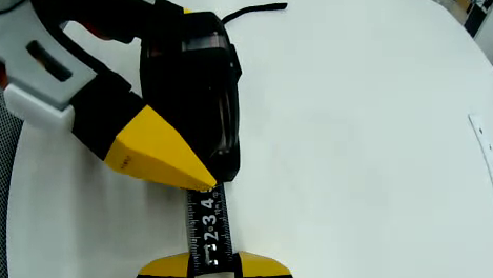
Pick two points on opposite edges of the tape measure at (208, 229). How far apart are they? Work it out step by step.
Actual span ~ 2.3 cm
Opposite edges: (188, 232), (229, 227)
Span in the image = sqrt((229 - 188)**2 + (232 - 227)**2) = 41 px
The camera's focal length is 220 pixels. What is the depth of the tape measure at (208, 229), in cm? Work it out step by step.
Distance = focal length * actual span / span in the image = 220 * 2.3 / 41 = 12.3 cm
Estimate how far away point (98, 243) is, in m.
0.131
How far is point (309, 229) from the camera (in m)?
0.127
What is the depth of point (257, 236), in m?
0.128
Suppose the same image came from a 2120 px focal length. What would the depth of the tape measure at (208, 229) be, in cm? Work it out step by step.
Distance = focal length * actual span / span in the image = 2120 * 2.3 / 41 = 118.9 cm
